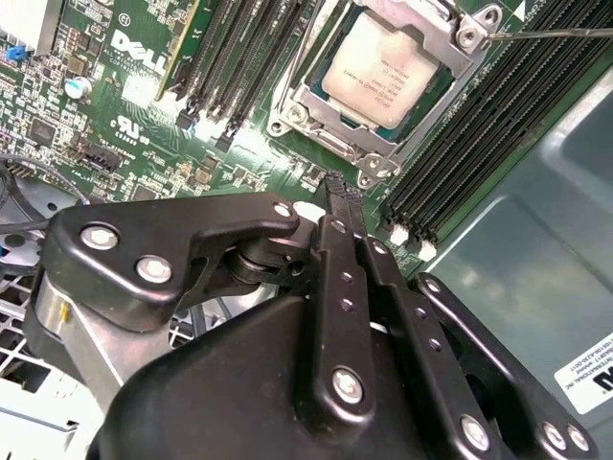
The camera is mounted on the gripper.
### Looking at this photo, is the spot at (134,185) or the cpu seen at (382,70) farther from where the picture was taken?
the spot at (134,185)

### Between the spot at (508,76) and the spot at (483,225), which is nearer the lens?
the spot at (508,76)

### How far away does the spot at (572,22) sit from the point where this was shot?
16.5 cm

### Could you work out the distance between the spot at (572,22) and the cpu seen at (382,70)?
8.5 cm

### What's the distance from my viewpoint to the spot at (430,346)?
8.3 cm

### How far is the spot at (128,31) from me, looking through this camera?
17.1 cm

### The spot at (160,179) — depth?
20.9 cm

